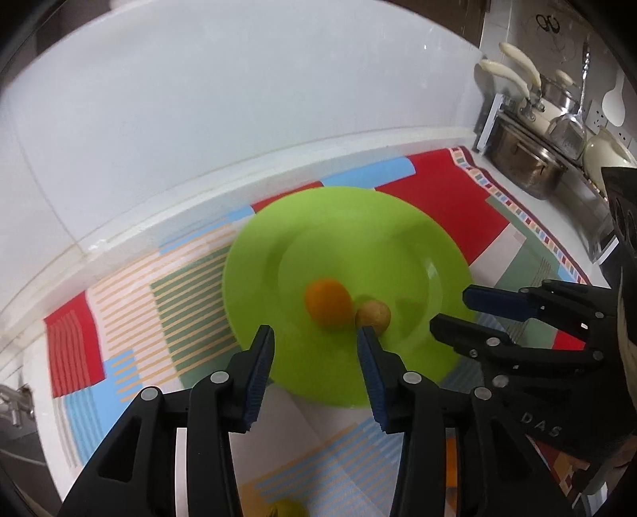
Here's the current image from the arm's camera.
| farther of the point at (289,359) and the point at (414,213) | The point at (414,213) |
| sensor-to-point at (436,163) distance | 334 mm |
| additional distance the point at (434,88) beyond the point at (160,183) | 82 mm |
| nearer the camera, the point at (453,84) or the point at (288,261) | The point at (288,261) |
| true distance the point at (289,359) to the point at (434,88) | 404 mm |
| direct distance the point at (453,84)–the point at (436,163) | 155 mm |
